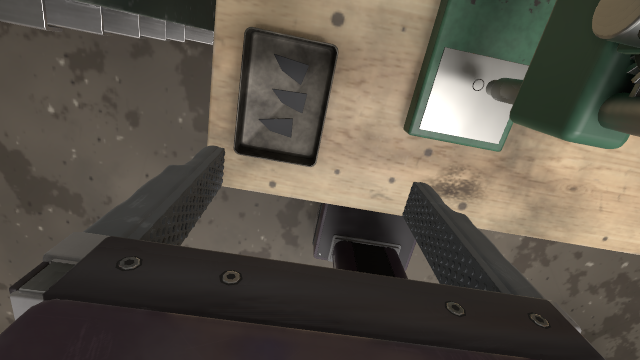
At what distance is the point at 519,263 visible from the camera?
1.586 meters

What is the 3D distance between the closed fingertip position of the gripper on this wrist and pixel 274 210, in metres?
1.280

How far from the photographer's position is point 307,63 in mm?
361

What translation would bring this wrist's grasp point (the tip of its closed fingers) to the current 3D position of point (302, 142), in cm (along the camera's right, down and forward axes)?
(-2.1, -5.0, 21.0)

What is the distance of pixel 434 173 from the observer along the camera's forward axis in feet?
1.372

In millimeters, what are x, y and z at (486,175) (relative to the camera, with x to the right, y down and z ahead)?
(225, -6, 421)

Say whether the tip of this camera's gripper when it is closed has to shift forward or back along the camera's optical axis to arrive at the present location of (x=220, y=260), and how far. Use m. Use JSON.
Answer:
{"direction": "back", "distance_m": 0.115}

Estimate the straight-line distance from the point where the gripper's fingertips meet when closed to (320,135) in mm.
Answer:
187

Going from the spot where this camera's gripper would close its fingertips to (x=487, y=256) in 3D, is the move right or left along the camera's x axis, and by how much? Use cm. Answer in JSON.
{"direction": "right", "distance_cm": 6.4}

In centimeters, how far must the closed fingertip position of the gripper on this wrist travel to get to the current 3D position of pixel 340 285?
11.7

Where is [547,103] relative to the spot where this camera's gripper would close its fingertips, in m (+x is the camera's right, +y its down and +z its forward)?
(0.158, -0.055, 0.030)

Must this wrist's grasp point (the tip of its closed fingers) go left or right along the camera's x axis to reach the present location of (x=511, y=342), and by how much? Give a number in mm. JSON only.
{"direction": "right", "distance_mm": 41}

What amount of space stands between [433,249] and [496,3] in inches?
11.91

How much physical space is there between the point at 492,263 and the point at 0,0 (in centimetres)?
47.3

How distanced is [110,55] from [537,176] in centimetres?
140.3

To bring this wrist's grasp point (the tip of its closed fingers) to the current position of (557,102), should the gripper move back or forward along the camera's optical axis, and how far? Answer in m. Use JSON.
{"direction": "forward", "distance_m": 0.021}

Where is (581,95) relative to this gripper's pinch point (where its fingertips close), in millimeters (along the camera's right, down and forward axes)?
(161, -54, 5)

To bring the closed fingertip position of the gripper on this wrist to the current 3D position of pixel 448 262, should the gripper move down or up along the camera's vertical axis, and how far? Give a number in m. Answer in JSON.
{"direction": "down", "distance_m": 0.033}

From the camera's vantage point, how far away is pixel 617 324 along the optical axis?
176.1cm

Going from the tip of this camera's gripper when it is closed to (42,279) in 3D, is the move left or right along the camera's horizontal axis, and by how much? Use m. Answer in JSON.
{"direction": "left", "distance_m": 0.060}
